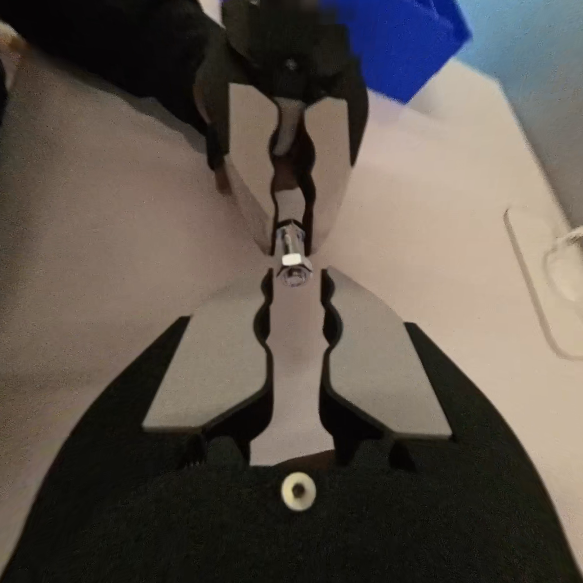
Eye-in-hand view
Between the point at (481, 564) and the point at (25, 273), the one lying at greater depth is the point at (25, 273).
When the point at (547, 80) and the point at (234, 316) are compared by distance to the camera, the closer is the point at (234, 316).
In this photo, of the point at (196, 126) and the point at (546, 241), the more distant one is the point at (546, 241).
The point at (234, 316) and the point at (196, 126) sit about 24 cm from each other.
From where the picture was taken, the point at (9, 48) is about 23 cm away.
